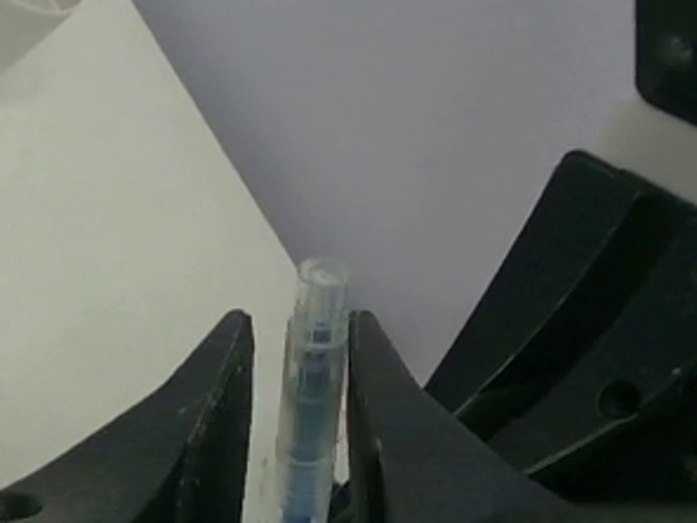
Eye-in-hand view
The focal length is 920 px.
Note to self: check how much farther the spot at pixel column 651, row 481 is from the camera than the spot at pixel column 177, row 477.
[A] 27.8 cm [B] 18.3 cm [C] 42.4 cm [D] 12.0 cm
[D]
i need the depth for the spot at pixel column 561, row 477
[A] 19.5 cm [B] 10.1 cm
[A]
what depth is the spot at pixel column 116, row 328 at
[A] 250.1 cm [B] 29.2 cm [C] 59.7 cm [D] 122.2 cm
[C]
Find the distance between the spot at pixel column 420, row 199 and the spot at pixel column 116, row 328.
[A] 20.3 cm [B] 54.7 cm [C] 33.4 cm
[C]
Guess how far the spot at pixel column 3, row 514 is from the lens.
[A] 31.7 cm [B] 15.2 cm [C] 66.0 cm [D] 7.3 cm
[D]
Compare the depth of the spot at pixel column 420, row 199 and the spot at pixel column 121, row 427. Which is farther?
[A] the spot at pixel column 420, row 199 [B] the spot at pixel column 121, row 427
[A]
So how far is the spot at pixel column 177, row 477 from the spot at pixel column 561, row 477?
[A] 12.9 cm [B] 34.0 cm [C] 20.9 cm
[A]
